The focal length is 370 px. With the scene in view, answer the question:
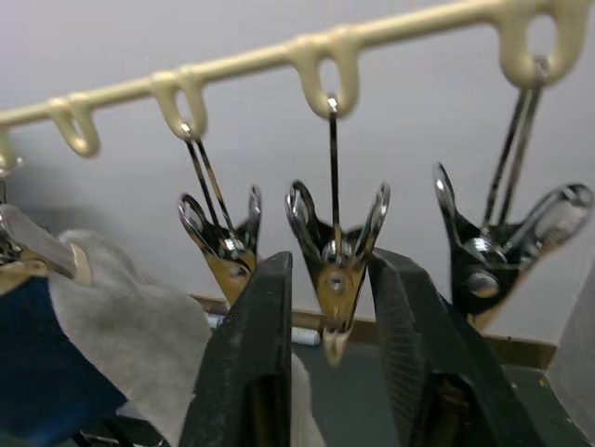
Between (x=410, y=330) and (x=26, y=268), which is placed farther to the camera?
(x=26, y=268)

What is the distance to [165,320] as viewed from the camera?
0.213m

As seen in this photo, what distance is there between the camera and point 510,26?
0.099 metres

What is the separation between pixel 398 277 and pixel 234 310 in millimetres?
37

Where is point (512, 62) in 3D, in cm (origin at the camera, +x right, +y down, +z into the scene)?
(6.3, -4.7, 10.5)

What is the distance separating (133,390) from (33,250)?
0.276 feet

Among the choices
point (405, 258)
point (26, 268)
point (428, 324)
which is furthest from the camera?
point (26, 268)

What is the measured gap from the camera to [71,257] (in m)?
0.183

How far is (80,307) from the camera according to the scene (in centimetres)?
17.4

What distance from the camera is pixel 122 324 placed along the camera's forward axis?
0.190 metres

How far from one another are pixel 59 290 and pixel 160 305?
58mm

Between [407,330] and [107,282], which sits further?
[107,282]

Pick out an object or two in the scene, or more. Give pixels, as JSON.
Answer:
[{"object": "empty metal clip", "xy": [334, 233]}]

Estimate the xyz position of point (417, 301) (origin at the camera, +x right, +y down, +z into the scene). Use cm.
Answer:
(2.5, 1.6, 7.4)

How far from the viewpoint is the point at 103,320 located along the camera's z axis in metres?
0.181

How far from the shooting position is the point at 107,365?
0.175m

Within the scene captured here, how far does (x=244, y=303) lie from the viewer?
7.6 cm

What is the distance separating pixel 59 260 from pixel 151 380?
0.078 m
